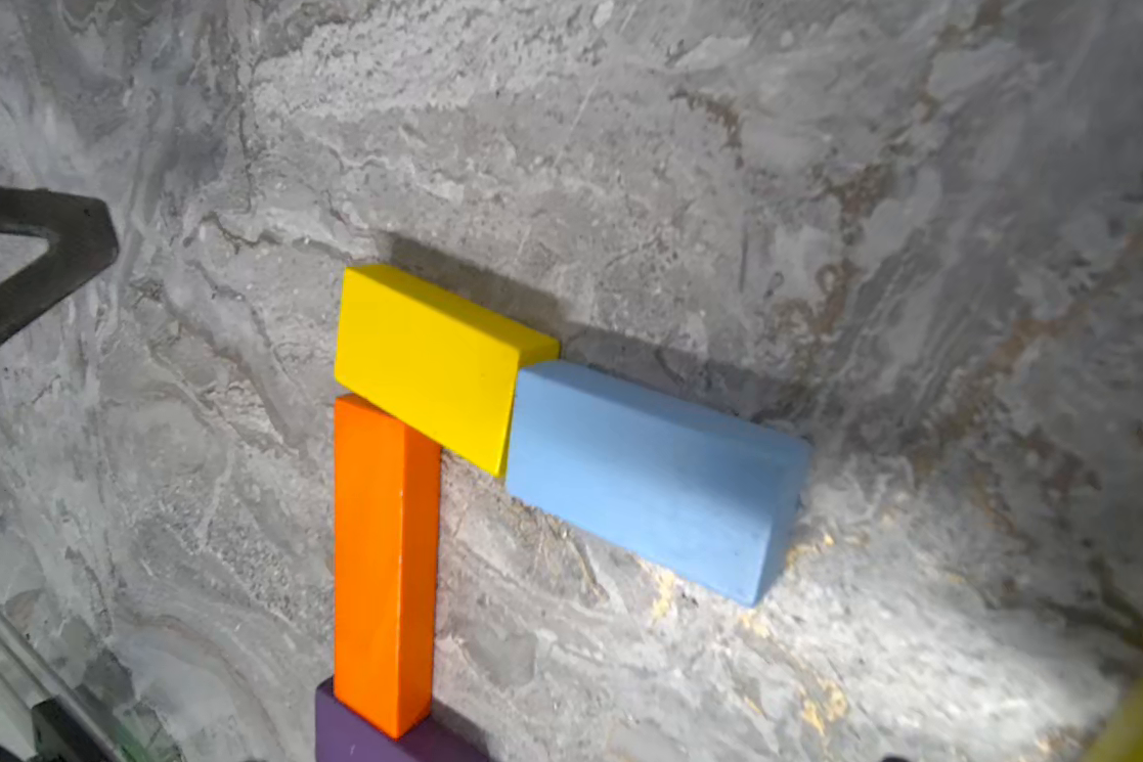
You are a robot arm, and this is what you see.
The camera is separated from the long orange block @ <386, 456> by 18 cm.
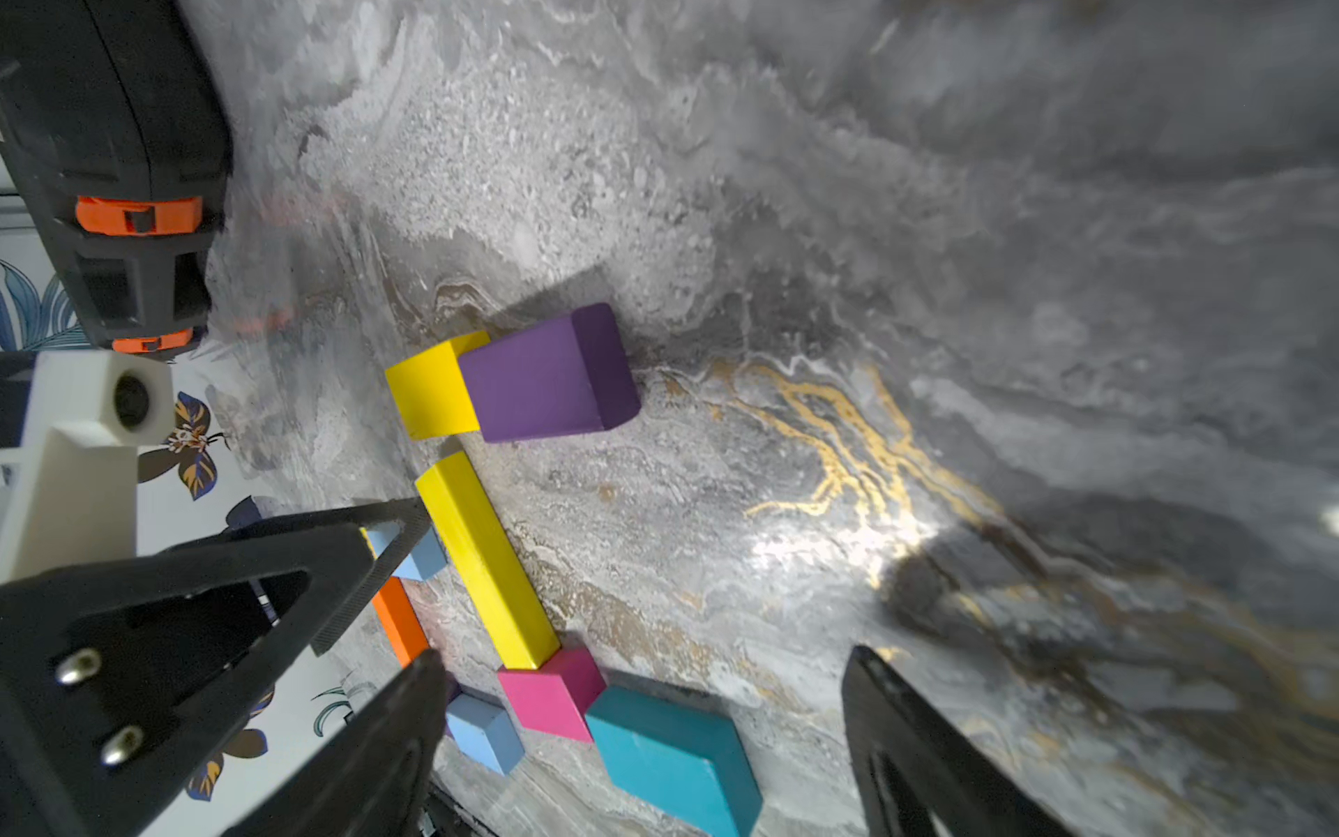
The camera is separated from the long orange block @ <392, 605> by 32 cm.
